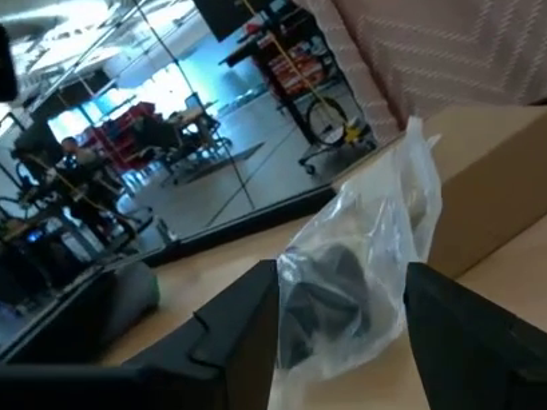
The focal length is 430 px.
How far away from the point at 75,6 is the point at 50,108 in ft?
4.028

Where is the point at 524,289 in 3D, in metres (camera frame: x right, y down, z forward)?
(0.116, 0.039, 0.194)

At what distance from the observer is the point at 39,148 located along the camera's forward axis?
12.558 ft

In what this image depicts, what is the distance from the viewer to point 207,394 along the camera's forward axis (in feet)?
0.174

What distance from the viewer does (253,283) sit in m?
0.089

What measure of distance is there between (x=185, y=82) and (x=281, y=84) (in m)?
2.439

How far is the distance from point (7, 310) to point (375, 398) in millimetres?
4961

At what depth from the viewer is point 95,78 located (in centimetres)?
496.2

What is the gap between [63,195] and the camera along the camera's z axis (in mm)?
4130

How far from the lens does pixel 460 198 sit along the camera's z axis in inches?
8.52

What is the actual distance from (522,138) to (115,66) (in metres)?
5.397

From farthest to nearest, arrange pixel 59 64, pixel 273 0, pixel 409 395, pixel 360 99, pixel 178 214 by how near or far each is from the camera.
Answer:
pixel 59 64 > pixel 178 214 > pixel 273 0 > pixel 360 99 > pixel 409 395

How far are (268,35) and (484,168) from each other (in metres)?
2.560

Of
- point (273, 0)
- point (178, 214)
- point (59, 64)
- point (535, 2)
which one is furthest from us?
point (59, 64)

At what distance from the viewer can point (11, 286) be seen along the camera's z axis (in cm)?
433.5

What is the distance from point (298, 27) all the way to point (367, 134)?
77.4 centimetres

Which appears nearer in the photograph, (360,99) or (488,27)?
(488,27)

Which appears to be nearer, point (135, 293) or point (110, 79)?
point (135, 293)

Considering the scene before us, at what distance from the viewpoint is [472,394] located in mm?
68

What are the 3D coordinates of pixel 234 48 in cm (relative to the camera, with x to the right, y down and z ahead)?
(-24.4, -99.9, 278.6)

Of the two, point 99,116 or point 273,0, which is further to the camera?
point 99,116

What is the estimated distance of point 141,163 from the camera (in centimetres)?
503.4

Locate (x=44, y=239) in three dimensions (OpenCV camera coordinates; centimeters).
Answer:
(-222.8, 34.0, 433.8)
